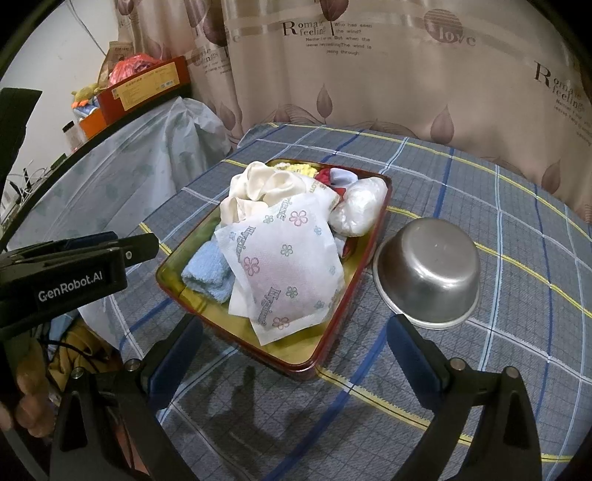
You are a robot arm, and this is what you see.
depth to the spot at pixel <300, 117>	54.2 cm
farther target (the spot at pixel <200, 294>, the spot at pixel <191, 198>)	the spot at pixel <191, 198>
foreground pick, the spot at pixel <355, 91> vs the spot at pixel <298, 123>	the spot at pixel <355, 91>
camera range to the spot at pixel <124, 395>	4.7 cm
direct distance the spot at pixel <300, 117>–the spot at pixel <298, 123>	2.0 cm
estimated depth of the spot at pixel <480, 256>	20.8 cm
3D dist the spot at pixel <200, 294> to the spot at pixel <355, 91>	49.2 cm
